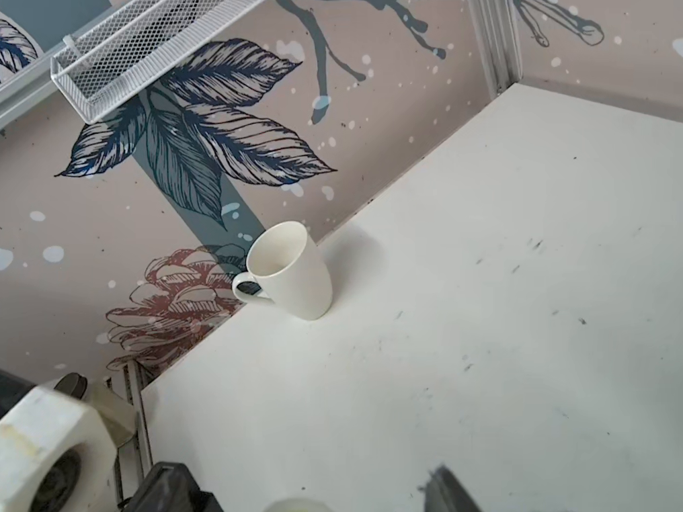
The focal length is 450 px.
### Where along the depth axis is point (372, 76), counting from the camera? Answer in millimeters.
Roughly 665 mm.

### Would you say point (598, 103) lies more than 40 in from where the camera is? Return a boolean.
False

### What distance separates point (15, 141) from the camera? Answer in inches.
18.8 in, roughly.

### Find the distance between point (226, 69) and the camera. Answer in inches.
I'd estimate 22.0 in.

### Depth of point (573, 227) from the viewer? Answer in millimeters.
509 mm, roughly.

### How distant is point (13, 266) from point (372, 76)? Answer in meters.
Just about 0.542 m.

